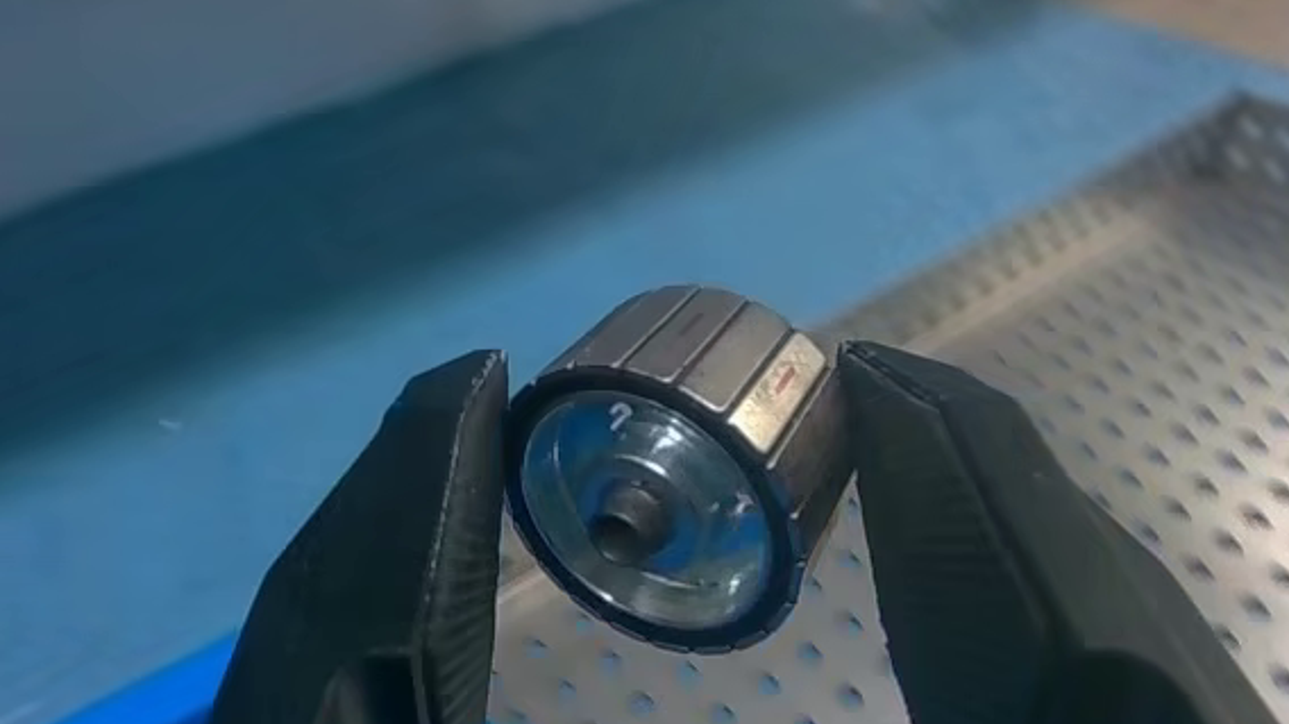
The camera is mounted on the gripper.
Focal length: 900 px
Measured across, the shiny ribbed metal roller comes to 36 mm.
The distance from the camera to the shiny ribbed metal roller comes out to 95 mm.
